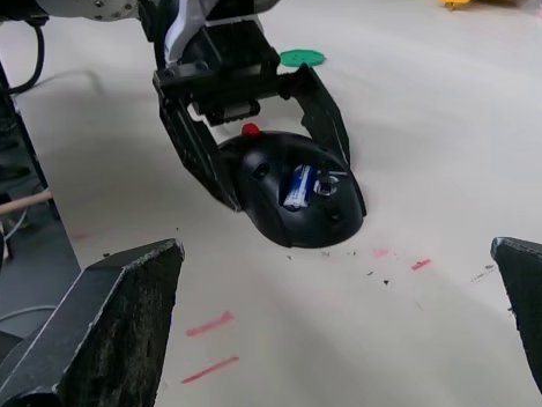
Query: How far away from the viewer does the spot at pixel (498, 241) sit?
Result: 0.10 meters
Query: I'd like the distance from the camera to the spot at pixel (302, 382).
Result: 0.16 meters
Query: how far away is the spot at pixel (498, 241) from the spot at pixel (326, 125)
Result: 0.19 meters
Query: Which one's further back, the spot at pixel (251, 375) or the spot at pixel (377, 183)?
Result: the spot at pixel (377, 183)
Query: what depth is the spot at pixel (282, 83) at
Result: 0.29 meters
Query: Depth reading at the spot at pixel (326, 125)?
Result: 0.28 meters
